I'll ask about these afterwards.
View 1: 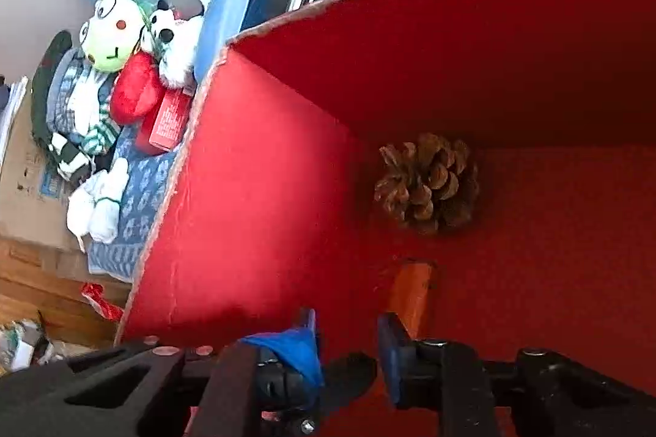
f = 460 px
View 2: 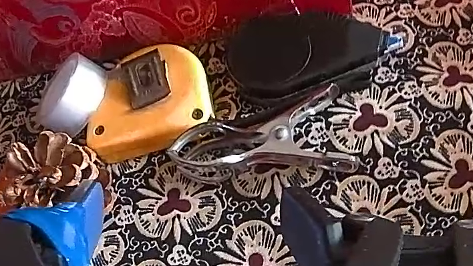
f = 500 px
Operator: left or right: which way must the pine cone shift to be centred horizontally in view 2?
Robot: right
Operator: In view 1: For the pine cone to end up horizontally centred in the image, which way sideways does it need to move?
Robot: left
